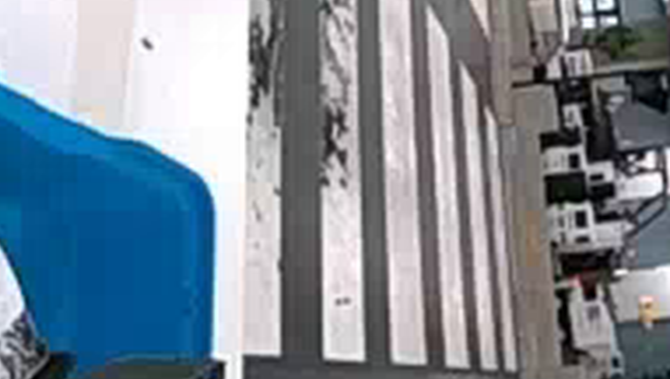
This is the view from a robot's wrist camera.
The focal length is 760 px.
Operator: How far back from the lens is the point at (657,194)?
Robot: approx. 9.4 m
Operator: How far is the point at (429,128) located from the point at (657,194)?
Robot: approx. 6.2 m
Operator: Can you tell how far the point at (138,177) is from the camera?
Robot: approx. 0.4 m
